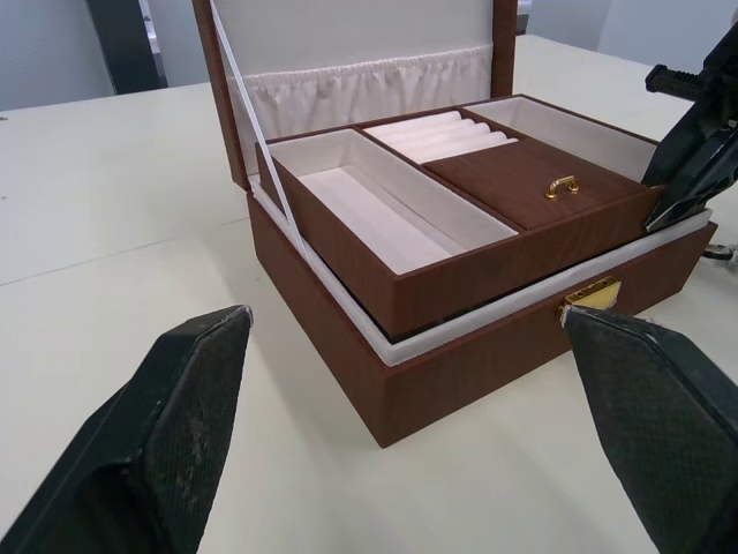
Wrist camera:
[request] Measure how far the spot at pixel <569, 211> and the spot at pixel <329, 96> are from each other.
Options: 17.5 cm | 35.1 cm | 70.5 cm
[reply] 17.5 cm
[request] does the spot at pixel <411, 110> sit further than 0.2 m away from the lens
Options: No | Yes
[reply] Yes
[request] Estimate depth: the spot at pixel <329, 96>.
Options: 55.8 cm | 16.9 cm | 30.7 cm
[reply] 30.7 cm
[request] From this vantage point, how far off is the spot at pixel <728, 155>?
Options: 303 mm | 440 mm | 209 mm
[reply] 209 mm
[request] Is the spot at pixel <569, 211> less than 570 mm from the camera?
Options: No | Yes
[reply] Yes
